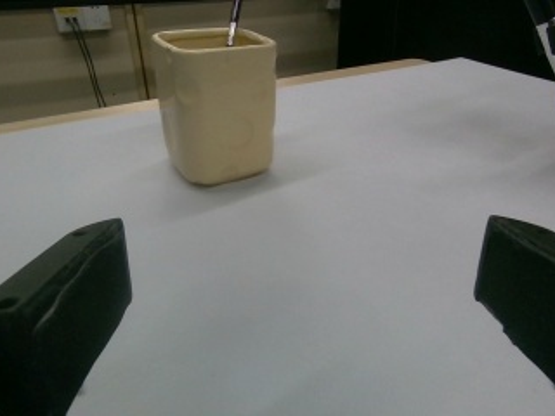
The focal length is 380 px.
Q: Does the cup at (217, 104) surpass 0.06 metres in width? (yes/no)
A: Yes
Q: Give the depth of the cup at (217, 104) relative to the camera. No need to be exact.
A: About 27 centimetres.
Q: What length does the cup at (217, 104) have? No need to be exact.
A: I'd guess 14 centimetres.
